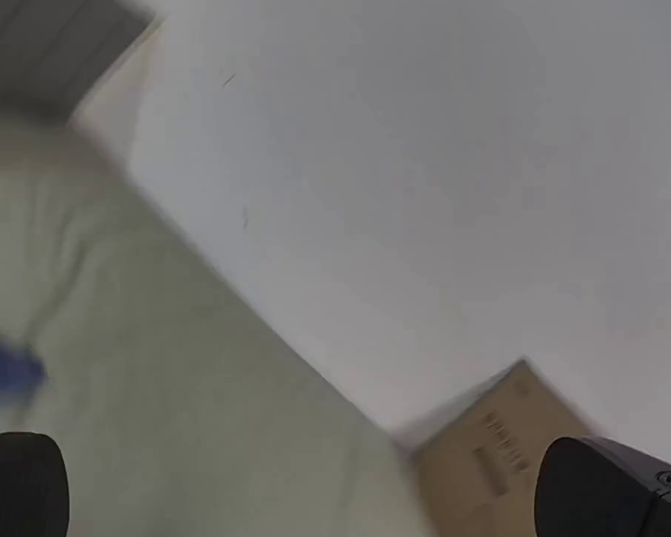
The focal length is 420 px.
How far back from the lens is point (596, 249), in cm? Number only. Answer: 120.8
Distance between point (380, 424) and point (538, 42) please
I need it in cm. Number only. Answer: 128.3
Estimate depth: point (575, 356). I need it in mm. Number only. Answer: 1295
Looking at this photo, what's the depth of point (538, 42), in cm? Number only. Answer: 104.7
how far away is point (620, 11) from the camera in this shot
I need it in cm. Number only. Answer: 102.1
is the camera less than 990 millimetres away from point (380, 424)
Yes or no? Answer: no
